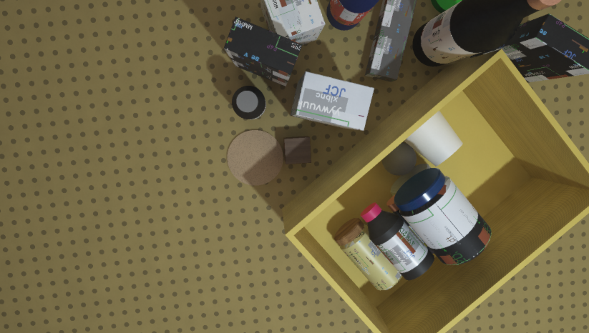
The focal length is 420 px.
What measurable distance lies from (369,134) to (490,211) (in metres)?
0.26

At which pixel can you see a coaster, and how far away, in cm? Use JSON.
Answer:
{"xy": [255, 157], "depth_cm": 71.7}

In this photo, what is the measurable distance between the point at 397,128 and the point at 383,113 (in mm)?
125

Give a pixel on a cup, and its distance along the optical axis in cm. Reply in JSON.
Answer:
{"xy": [435, 139], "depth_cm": 65.0}

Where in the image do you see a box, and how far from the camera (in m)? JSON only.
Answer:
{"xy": [549, 50], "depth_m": 0.557}

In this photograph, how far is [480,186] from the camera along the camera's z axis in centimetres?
74.7

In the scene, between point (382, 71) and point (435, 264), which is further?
point (435, 264)

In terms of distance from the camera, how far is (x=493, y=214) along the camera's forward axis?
73.6 centimetres

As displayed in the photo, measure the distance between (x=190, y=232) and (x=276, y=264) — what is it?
162mm

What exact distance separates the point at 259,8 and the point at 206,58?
0.12 metres

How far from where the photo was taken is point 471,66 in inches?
23.33

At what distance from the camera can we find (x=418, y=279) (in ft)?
2.42

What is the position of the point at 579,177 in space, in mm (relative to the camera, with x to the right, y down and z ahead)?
(415, 16, 609)

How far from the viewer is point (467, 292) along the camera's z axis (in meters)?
0.62

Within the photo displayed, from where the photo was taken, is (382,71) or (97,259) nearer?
(382,71)

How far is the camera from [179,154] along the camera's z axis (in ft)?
2.34

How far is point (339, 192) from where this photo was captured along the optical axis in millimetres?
563

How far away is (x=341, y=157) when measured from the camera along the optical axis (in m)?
0.73

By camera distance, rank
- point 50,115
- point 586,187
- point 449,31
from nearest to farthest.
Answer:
point 449,31 < point 586,187 < point 50,115

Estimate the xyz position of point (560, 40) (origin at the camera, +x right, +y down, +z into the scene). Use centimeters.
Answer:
(34.7, -16.5, 54.6)
